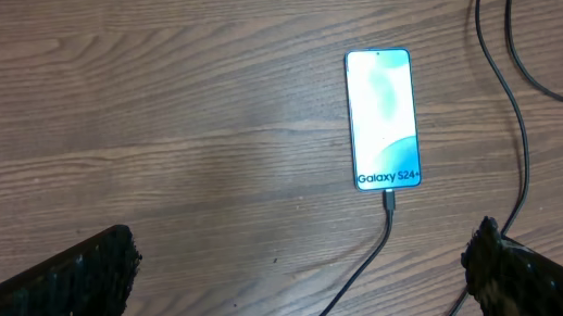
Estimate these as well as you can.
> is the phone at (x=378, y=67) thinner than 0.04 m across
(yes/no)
No
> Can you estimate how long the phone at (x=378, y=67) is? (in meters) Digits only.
0.157
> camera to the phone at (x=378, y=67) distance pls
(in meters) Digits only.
0.402
